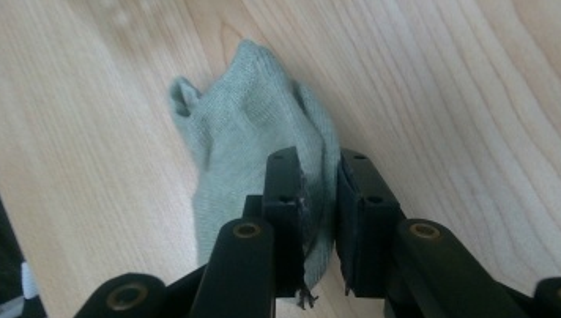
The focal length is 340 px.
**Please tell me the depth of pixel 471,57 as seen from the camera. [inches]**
5.6 inches.

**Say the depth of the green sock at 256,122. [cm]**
12.2 centimeters.

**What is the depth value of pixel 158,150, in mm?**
151 millimeters.

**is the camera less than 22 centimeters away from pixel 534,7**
Yep.

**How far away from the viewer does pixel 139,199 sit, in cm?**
15.0 centimeters.

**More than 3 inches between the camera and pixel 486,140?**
Yep.

